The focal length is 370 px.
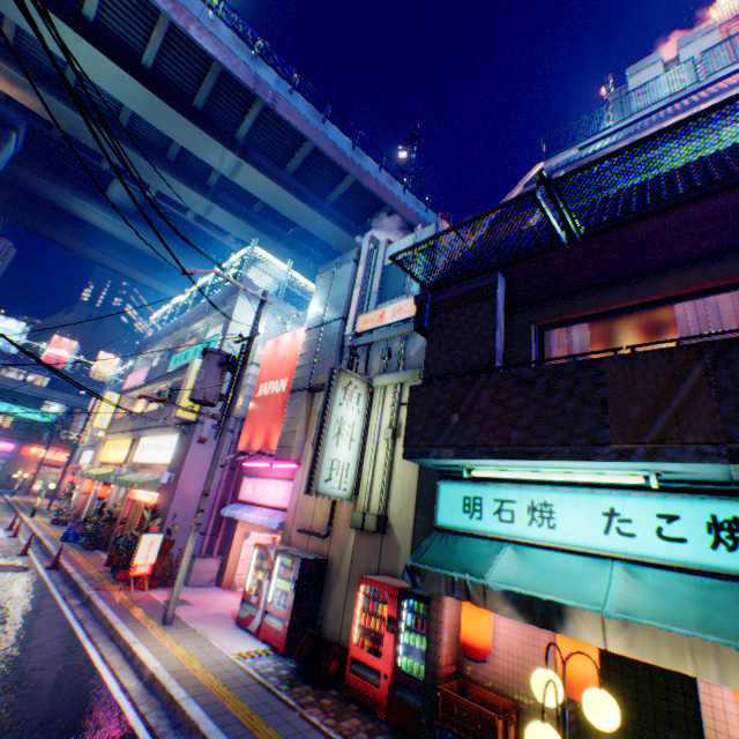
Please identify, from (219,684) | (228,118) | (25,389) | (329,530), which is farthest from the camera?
(25,389)

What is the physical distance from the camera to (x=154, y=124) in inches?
877

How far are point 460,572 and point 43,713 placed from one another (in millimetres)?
6666

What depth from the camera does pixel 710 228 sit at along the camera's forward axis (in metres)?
4.71

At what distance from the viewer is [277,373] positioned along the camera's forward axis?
49.6ft

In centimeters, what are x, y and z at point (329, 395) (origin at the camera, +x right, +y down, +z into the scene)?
(-107, 70, 989)

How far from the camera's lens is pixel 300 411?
12.6 m

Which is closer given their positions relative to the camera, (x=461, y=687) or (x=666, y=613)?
(x=666, y=613)

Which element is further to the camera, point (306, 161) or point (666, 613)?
point (306, 161)

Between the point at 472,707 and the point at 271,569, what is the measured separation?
6511 millimetres

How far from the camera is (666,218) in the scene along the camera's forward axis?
15.3ft

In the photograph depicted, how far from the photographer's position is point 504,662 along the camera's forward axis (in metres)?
5.43

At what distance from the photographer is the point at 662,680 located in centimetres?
644

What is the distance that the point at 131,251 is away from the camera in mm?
40094

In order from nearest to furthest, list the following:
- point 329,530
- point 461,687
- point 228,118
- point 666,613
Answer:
1. point 666,613
2. point 461,687
3. point 329,530
4. point 228,118

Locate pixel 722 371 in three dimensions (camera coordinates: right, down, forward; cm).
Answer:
(342, 2, 358)

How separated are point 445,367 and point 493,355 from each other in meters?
0.84

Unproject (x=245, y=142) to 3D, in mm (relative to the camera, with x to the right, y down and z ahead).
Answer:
(-8120, -14843, 24172)

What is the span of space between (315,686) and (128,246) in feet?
146

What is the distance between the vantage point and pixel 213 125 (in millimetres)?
22797

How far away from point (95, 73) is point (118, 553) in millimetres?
24302

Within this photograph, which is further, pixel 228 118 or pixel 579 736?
pixel 228 118

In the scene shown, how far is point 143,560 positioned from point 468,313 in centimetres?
1267
